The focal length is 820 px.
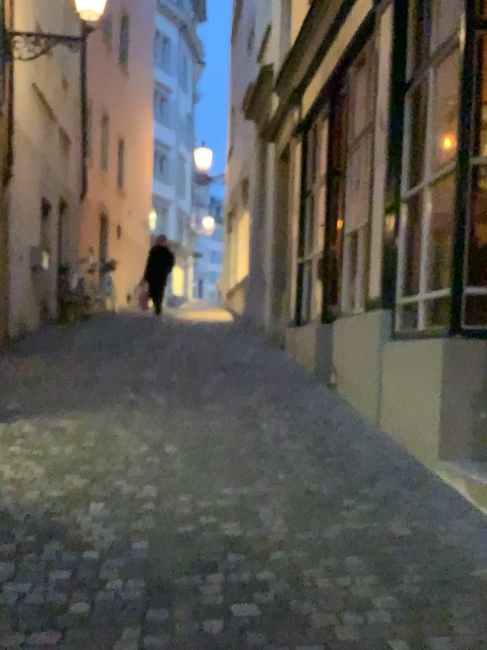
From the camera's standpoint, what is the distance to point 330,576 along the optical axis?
10.0 ft

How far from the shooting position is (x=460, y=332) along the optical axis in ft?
16.0

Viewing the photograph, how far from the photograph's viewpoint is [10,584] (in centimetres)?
299

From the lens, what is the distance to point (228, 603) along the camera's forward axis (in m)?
2.86

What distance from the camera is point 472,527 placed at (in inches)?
143

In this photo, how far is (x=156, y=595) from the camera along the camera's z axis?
290 centimetres

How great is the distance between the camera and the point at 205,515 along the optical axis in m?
3.72

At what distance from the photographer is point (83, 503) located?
12.5ft
